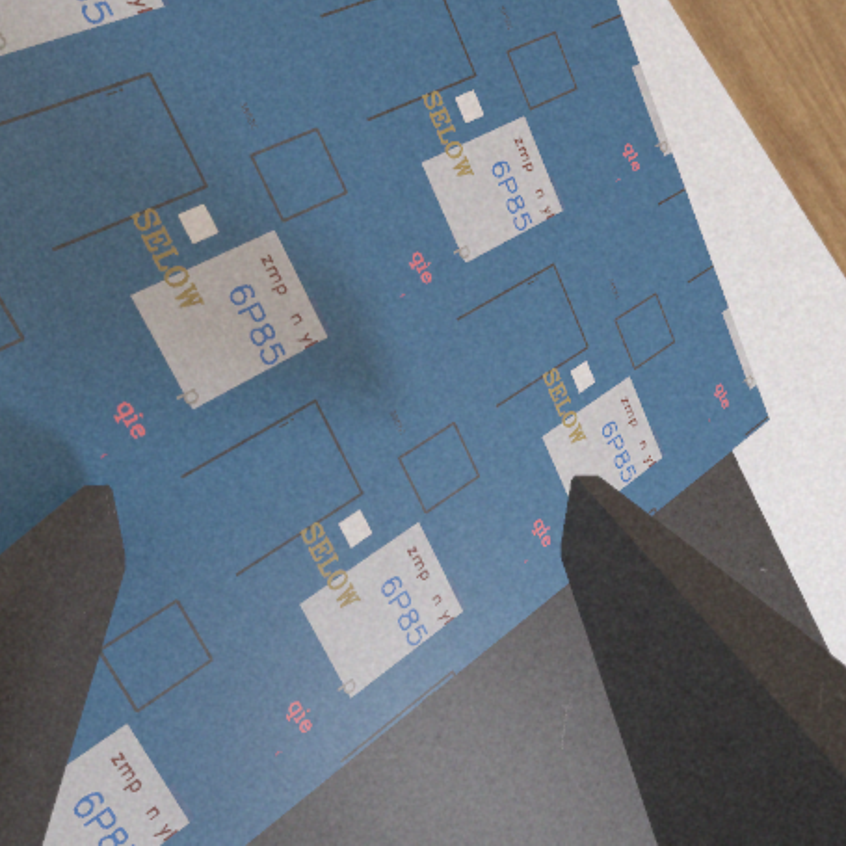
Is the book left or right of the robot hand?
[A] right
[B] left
[B]

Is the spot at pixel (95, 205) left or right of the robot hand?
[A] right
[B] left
[B]

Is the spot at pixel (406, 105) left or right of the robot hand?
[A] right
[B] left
[A]

